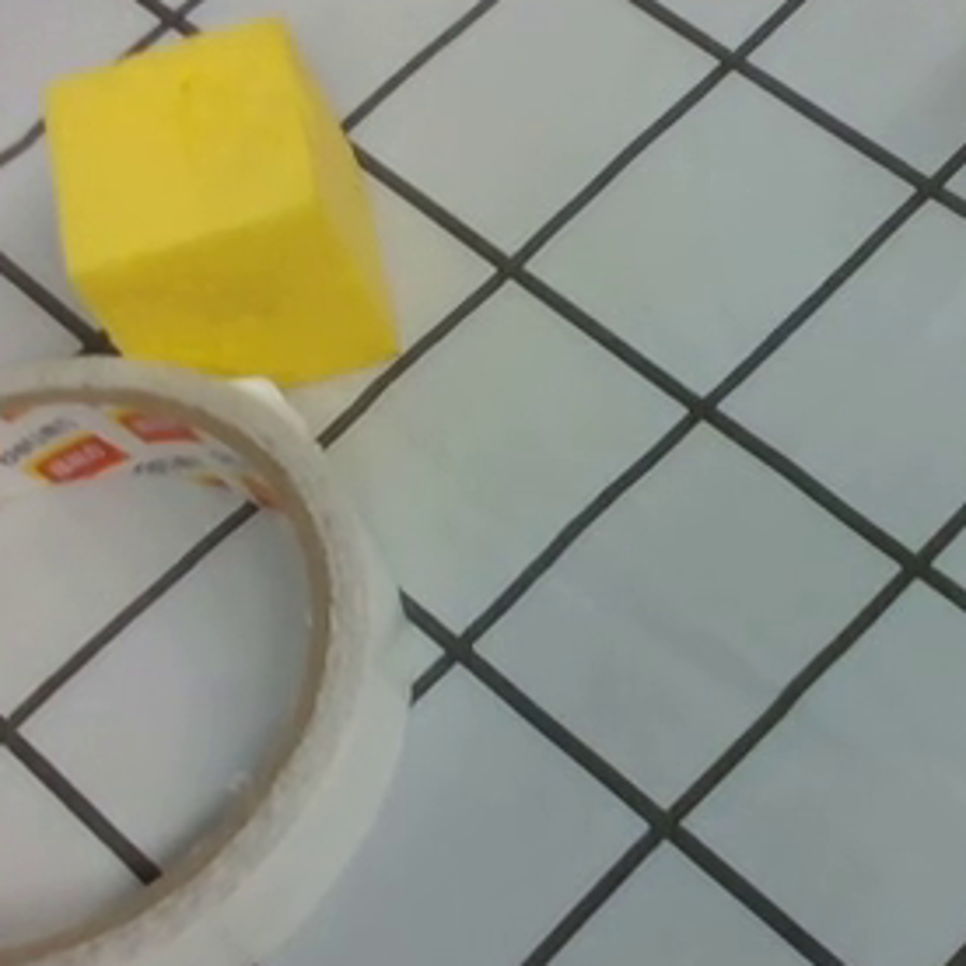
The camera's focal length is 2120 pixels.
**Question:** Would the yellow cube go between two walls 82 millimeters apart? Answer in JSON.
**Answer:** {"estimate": true}

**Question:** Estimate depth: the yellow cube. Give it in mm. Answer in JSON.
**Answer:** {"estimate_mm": 273}

